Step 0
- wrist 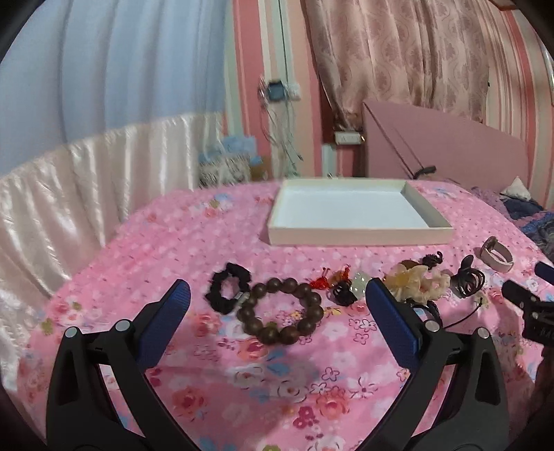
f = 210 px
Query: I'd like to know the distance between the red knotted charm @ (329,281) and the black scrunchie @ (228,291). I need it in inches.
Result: The distance separating the red knotted charm @ (329,281) and the black scrunchie @ (228,291) is roughly 5.2 inches.
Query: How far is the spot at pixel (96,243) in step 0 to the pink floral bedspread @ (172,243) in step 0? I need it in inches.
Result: The straight-line distance between the spot at pixel (96,243) in step 0 and the pink floral bedspread @ (172,243) in step 0 is 8.1 inches.
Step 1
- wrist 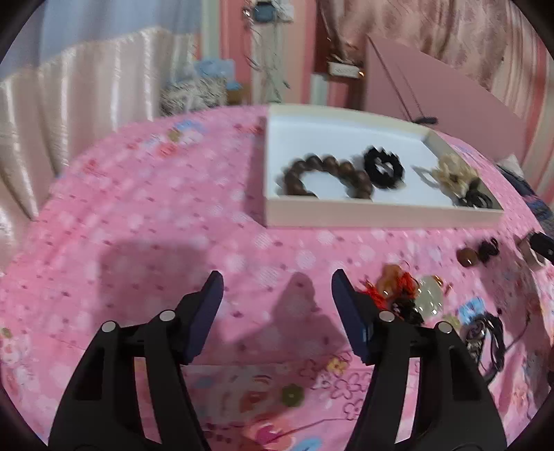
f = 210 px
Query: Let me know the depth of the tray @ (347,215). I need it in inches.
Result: The tray @ (347,215) appears at a camera distance of 6.6 inches.
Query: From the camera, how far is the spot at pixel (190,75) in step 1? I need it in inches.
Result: The distance between the lens and the spot at pixel (190,75) in step 1 is 29.8 inches.
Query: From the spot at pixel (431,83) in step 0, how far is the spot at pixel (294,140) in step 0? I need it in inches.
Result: The spot at pixel (431,83) in step 0 and the spot at pixel (294,140) in step 0 sit about 39.5 inches from each other.
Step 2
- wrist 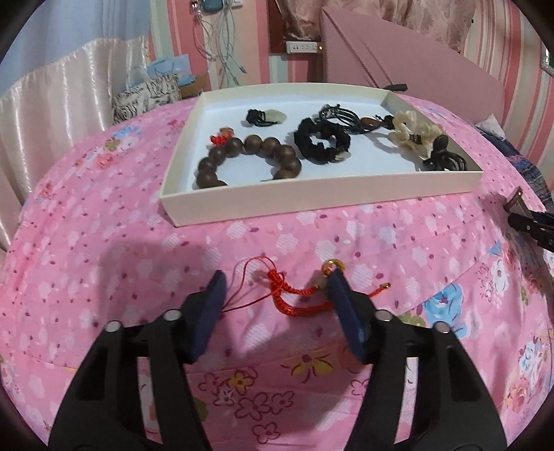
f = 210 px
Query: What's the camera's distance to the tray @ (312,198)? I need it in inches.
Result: Along the camera's viewing axis, the tray @ (312,198) is 5.9 inches out.
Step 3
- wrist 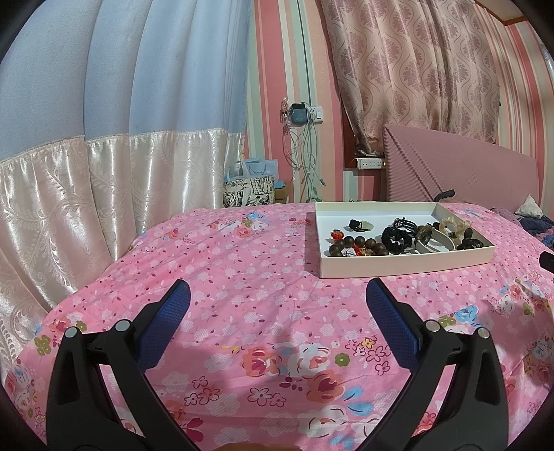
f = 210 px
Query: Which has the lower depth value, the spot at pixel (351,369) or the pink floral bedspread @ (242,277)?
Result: Of the spot at pixel (351,369) and the pink floral bedspread @ (242,277), the shallower in depth is the spot at pixel (351,369).
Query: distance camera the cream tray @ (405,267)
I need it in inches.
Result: From the lens, the cream tray @ (405,267) is about 9.9 inches away.
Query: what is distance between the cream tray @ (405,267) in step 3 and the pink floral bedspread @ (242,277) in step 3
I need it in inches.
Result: The cream tray @ (405,267) in step 3 and the pink floral bedspread @ (242,277) in step 3 sit about 8.9 inches from each other.
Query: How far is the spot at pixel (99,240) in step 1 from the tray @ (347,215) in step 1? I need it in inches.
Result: A straight line from the spot at pixel (99,240) in step 1 to the tray @ (347,215) in step 1 would be 8.8 inches long.
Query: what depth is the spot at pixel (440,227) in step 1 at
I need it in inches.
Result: The camera is separated from the spot at pixel (440,227) in step 1 by 7.2 inches.
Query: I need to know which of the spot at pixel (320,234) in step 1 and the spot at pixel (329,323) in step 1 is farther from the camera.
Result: Looking at the spot at pixel (320,234) in step 1 and the spot at pixel (329,323) in step 1, the one further back is the spot at pixel (320,234) in step 1.
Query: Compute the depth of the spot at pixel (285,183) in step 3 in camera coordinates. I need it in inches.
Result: The picture puts the spot at pixel (285,183) in step 3 at a depth of 43.3 inches.
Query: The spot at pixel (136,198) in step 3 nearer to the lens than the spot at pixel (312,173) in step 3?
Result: Yes.
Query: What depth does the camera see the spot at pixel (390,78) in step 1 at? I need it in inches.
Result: The spot at pixel (390,78) in step 1 lies at roughly 29.0 inches from the camera.
